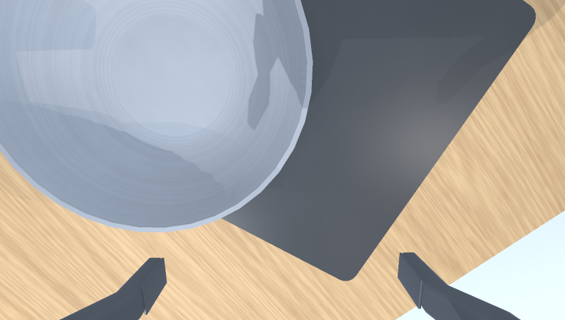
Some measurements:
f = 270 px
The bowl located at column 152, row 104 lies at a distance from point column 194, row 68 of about 38 millimetres.
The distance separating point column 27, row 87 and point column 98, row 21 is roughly 58 millimetres.
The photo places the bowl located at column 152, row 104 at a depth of 189 millimetres.
